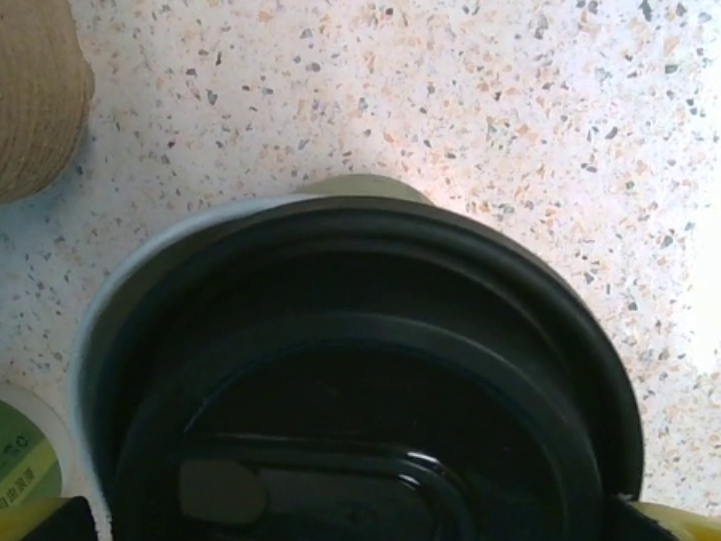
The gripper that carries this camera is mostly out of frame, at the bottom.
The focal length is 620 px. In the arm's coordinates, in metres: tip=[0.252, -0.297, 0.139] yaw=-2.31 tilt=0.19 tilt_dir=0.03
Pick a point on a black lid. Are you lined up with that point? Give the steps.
Black lid: pixel (378, 416)
Going straight down, the gripper lands at: (345, 532)
Error right in the image ~ 0.005 m
Error up in the image ~ 0.022 m
Image right, in the arm's axes = (cos(yaw), sin(yaw)) = (cos(-2.31), sin(-2.31)) = (-0.674, -0.739)
Image up, in the arm's axes = (-sin(yaw), cos(yaw)) = (0.739, -0.674)
Move = error right * image right + error up * image up = 0.005 * (-0.674, -0.739) + 0.022 * (0.739, -0.674) = (0.013, -0.019) m
Target = tip + move = (0.252, -0.297) + (0.013, -0.019) = (0.265, -0.316) m
Distance to move = sqrt(0.013**2 + (-0.019)**2) = 0.023 m
Lined up (within 0.02 m)? 0.023 >= 0.02, so no
